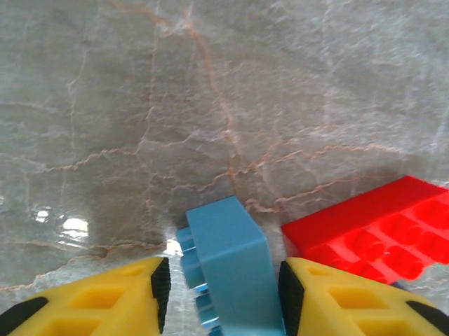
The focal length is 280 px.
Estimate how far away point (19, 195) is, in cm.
8.5
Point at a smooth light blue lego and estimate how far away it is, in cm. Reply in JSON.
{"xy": [228, 262], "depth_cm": 7.5}
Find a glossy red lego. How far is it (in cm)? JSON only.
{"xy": [372, 234], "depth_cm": 9.9}
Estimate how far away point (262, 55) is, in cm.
9.1
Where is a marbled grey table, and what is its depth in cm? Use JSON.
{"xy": [211, 105], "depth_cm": 9.2}
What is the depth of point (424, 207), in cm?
10.4
